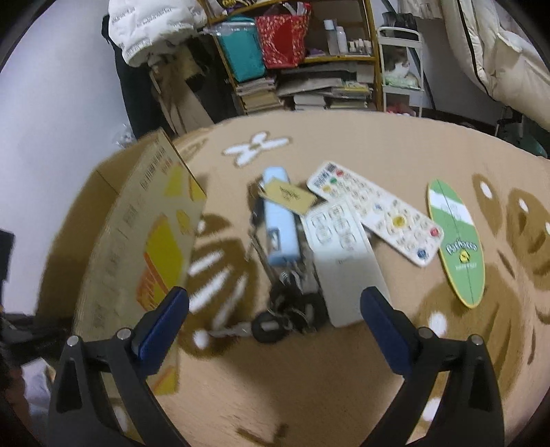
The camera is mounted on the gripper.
**Question:** Give an estimate of the distance between the spot at pixel [119, 309] and the green oval board at [455, 241]. Say it as you would aloud.
**Answer:** twenty-eight centimetres

**Question:** between the spot at pixel [387, 208] and the spot at pixel [95, 238] which is further from camera
**Answer:** the spot at pixel [95, 238]

**Question:** Find a white remote and give the pixel.
**Answer:** [344, 261]

